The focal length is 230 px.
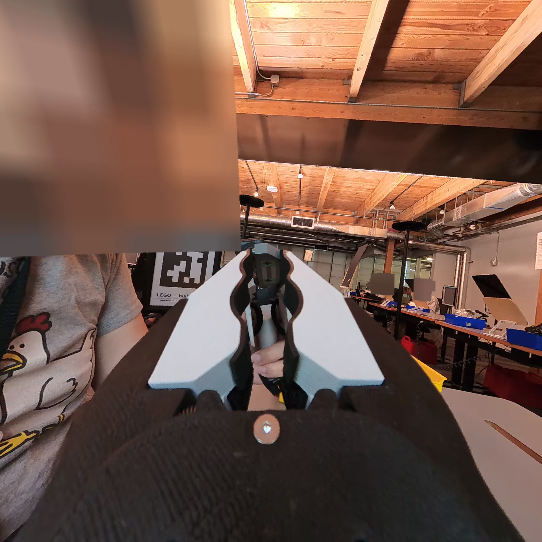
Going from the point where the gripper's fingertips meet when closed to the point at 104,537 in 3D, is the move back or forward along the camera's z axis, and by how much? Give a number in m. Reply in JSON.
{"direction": "back", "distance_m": 0.116}

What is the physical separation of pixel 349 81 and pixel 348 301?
365.4 centimetres

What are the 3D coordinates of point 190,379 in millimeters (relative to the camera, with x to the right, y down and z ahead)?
(-23, 31, 64)

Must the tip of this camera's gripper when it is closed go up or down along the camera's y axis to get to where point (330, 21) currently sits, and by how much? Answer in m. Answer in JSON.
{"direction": "up", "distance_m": 2.385}

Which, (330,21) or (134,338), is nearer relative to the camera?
(134,338)

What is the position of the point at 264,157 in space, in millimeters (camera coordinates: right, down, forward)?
(-80, -1436, 2882)

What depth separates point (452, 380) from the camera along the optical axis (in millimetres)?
2697

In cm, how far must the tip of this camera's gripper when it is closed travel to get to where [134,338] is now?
34.0

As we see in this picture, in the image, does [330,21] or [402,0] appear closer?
[402,0]

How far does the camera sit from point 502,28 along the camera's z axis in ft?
6.732

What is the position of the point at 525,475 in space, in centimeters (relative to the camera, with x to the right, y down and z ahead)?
(36.6, 29.4, 32.7)

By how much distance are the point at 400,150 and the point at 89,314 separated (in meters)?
3.283

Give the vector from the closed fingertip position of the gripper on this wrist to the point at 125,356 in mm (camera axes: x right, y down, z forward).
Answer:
(-44, 40, -83)

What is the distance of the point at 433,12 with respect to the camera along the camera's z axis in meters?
2.009

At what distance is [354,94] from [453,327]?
278.8cm

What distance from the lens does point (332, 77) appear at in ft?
9.114

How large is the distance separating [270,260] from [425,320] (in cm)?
344.7

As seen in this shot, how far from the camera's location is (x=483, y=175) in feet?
8.337

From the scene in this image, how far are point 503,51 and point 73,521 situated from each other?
360.5 centimetres

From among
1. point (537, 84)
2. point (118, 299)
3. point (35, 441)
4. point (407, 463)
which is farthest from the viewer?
point (537, 84)

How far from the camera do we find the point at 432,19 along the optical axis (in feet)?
6.753

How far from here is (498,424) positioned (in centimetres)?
46.0

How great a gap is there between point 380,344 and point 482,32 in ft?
11.720

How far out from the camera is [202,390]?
0.063m

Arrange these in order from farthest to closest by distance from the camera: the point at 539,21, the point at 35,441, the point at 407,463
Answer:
the point at 539,21 → the point at 35,441 → the point at 407,463

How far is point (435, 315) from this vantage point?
3172mm

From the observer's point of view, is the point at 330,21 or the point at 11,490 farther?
the point at 330,21
